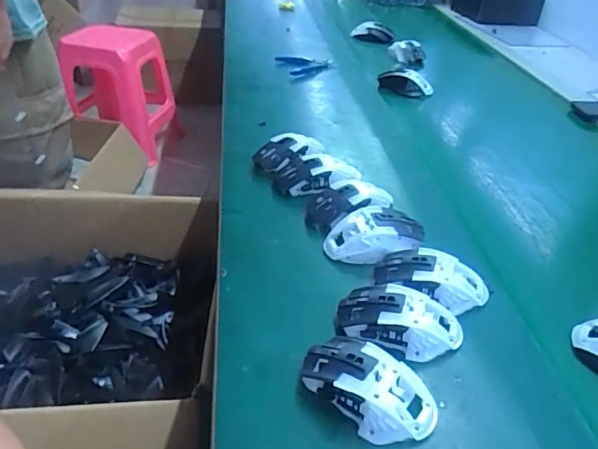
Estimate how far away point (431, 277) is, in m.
0.488
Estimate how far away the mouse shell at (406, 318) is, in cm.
46.4
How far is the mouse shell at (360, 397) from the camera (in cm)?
40.4
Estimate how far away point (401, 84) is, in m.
0.950
